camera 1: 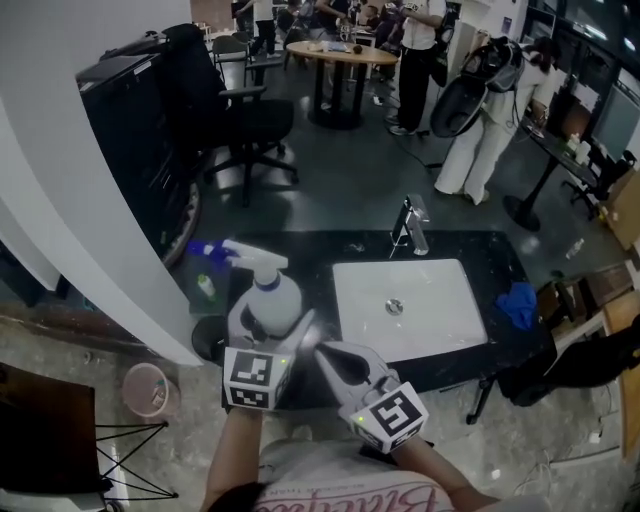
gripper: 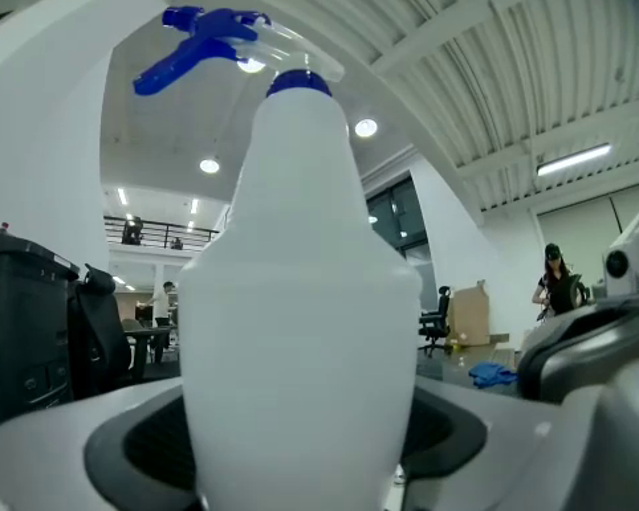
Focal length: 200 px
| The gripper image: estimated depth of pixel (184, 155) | 15 ft |
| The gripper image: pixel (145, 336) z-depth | 2 ft |
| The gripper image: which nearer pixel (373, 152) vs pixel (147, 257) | pixel (147, 257) |
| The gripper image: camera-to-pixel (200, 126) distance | 13 ft |
